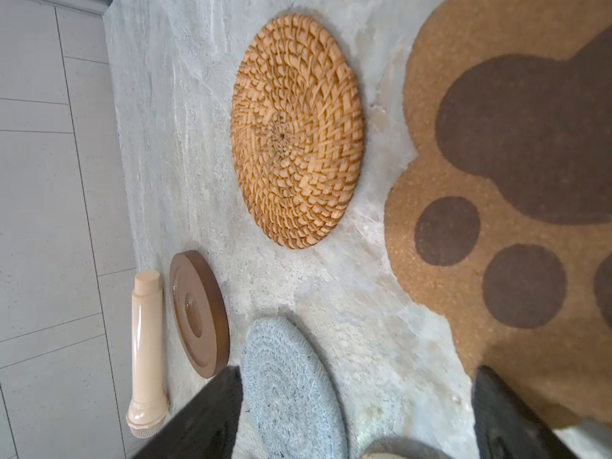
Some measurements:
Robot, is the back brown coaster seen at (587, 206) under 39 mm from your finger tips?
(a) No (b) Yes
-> (a)
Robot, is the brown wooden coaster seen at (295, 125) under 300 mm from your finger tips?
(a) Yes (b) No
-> (a)
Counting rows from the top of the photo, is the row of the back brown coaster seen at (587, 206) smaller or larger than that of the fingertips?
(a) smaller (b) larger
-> (a)
